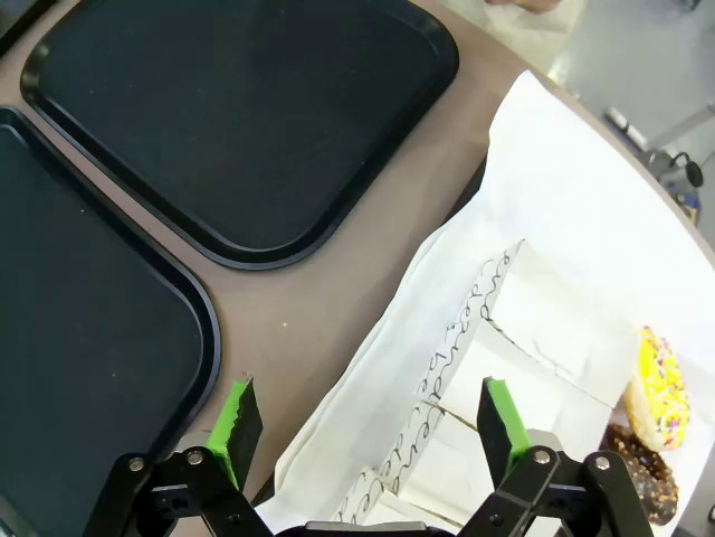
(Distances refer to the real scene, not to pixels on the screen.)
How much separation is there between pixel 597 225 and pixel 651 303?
2.86 inches

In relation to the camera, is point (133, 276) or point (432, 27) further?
point (432, 27)

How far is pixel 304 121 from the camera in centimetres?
24.1

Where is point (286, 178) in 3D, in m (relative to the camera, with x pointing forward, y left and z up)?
(0.234, 0.038, 0.061)

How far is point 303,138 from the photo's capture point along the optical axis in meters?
0.24

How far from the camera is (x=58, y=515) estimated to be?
0.556 feet

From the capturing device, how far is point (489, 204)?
9.65 inches

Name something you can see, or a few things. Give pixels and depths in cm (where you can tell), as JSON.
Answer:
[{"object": "yellow donut", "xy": [659, 386]}, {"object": "white paper", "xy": [559, 214], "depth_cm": 25.0}, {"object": "chocolate donut", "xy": [642, 476]}]

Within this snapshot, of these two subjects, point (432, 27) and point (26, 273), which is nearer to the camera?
point (26, 273)

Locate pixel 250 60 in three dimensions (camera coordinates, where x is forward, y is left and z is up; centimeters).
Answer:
(24.2, 6.8, 14.8)

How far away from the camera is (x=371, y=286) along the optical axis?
0.25m

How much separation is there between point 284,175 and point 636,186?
0.852 ft

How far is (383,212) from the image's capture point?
26.0cm

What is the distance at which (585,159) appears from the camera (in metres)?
0.26

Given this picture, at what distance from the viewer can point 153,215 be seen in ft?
0.72

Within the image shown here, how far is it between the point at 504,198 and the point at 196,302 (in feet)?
0.65

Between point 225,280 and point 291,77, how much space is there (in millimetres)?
138
